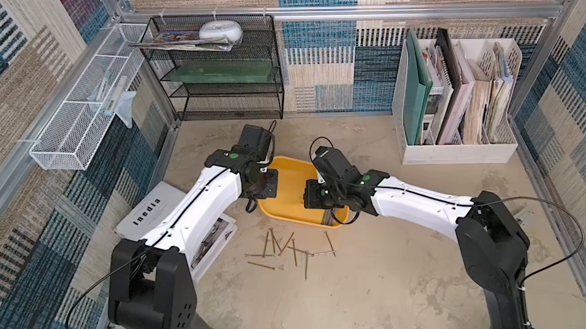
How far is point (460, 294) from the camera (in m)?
0.853
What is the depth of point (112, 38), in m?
0.892
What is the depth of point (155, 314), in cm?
44.7
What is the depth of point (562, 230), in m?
1.001
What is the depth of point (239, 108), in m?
1.241
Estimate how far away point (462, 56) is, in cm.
100.5
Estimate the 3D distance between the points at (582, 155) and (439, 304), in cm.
54.4
